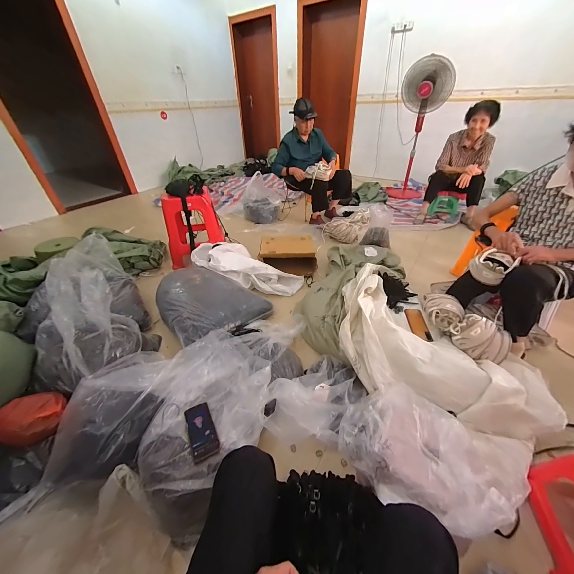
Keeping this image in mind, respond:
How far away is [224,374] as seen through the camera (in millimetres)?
869

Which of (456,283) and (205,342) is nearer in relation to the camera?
(205,342)

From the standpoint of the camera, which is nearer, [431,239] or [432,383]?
[432,383]

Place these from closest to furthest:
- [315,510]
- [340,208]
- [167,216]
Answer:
[315,510] < [167,216] < [340,208]

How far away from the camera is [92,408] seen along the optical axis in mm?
756

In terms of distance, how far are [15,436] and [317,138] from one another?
275.3 centimetres

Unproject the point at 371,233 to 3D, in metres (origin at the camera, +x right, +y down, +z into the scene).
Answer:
(0.629, -0.402, 1.836)

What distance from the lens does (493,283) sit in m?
0.970

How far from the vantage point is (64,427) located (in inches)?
29.82

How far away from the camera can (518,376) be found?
910mm

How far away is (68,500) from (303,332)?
0.945 m

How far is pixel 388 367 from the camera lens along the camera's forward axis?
2.953ft

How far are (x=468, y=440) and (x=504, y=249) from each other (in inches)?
29.69

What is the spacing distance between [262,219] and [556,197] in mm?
2028

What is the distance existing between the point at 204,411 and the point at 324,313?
2.106 ft

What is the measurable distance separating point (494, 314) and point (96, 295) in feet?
5.798

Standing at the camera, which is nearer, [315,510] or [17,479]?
[315,510]

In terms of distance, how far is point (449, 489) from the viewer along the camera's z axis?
0.573 m

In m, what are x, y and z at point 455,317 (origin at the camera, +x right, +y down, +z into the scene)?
(0.687, 0.124, 1.003)

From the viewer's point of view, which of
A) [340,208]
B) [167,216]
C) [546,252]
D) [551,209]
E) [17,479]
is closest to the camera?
[17,479]

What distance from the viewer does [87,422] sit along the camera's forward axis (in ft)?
2.406

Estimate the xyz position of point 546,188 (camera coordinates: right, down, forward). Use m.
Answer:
(1.103, -0.421, 1.046)

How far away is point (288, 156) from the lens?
2410mm
